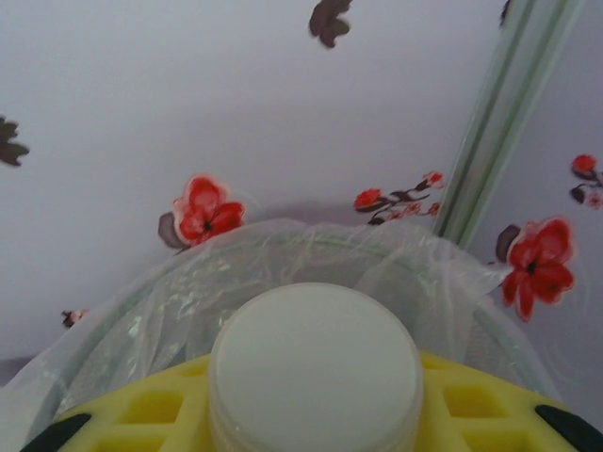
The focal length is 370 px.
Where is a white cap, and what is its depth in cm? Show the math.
Pixel: (315, 366)
Endpoints: (210, 367), (420, 367)
Span in pixels = 420 - 210 = 210 px
True span: about 3.7 cm
Depth = focal length * true span / span in pixels = 370 * 3.7 / 210 = 6.5 cm
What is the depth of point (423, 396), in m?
0.066
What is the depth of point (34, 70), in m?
0.253
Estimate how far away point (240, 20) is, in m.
0.262
